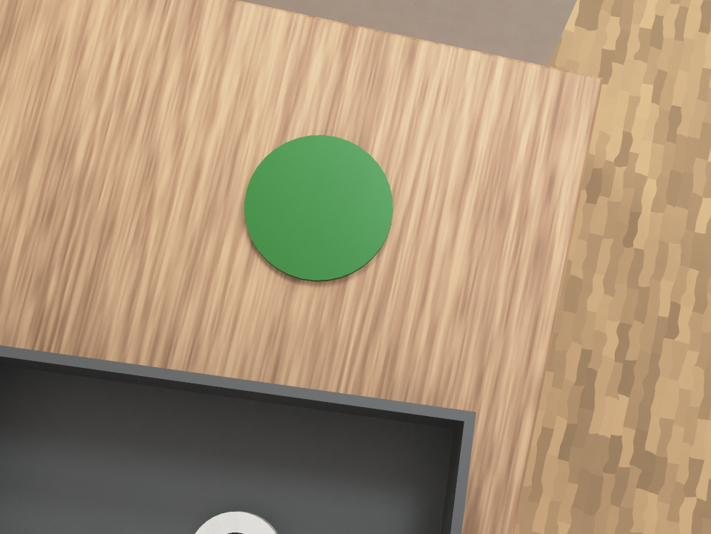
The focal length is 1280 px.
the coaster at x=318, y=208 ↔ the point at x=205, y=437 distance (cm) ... 15.6
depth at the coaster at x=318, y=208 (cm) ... 79.0
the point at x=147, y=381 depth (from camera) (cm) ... 73.7
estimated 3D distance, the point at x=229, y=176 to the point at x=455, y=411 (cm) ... 21.5
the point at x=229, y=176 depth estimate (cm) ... 79.8
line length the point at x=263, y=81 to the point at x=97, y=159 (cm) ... 11.5
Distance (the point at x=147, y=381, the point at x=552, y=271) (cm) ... 25.5
